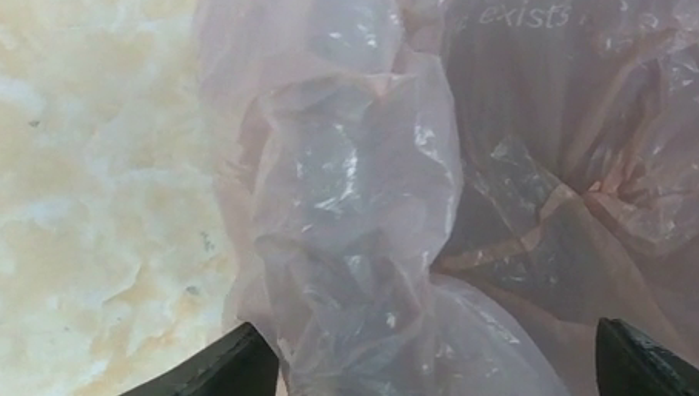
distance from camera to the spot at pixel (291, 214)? 3.5 inches, roughly.
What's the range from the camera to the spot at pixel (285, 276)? The depth is 3.5 inches.
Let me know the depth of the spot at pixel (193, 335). Roughly 13.6 inches from the viewpoint.
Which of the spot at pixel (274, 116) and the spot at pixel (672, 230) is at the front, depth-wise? The spot at pixel (274, 116) is closer to the camera.
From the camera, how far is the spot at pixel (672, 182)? Its depth is about 11.9 inches.
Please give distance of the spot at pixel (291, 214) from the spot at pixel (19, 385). Straight line: 11.4 inches.
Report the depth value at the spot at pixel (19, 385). Roughly 12.8 inches.
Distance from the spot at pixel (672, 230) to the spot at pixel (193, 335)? They're about 9.7 inches apart.
